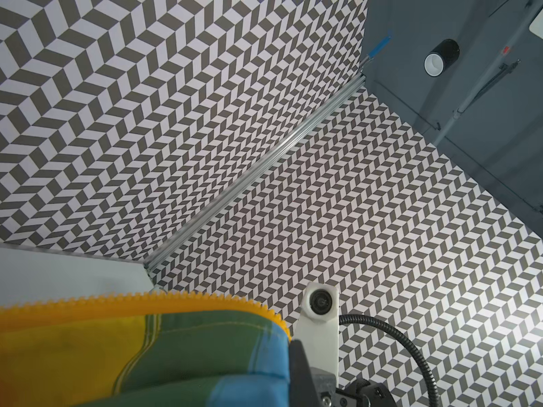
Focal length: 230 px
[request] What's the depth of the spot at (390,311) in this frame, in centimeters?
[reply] 56.8 centimeters
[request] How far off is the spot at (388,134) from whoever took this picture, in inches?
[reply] 27.5 inches
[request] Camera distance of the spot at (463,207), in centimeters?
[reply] 58.4 centimeters
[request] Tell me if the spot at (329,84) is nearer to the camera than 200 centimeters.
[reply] Yes
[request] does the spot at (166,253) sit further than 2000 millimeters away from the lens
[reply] No
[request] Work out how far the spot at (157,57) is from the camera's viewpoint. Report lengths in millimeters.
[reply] 395 millimeters
